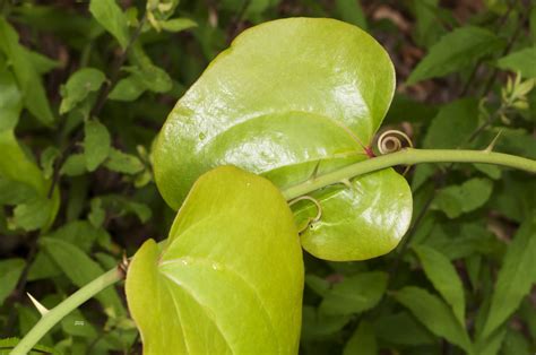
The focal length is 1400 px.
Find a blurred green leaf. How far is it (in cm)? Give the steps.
Pixel: (456, 52)
Opposite edges: (407, 79), (494, 34)
Apparent size = √((494 − 407)² + (79 − 34)²) = 98 px
Real size ≈ 4.3 cm
Distance = focal length × real size / apparent size = 1400 × 4.3 / 98 = 61.4 cm
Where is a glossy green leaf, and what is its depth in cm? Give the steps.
Pixel: (295, 127)
Opposite edges: (207, 70), (411, 204)
Apparent size = √((411 − 207)² + (204 − 70)²) = 244 px
Real size ≈ 6.8 cm
Distance = focal length × real size / apparent size = 1400 × 6.8 / 244 = 39.0 cm
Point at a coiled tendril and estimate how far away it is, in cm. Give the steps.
Pixel: (394, 143)
Opposite edges: (381, 133), (409, 166)
Apparent size = √((409 − 381)² + (166 − 133)²) = 43 px
Real size ≈ 1.2 cm
Distance = focal length × real size / apparent size = 1400 × 1.2 / 43 = 39.1 cm
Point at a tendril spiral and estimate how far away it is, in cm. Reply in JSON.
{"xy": [310, 218], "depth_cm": 39.4}
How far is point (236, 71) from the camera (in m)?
0.39
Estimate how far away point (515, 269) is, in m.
0.57
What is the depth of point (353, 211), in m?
0.40
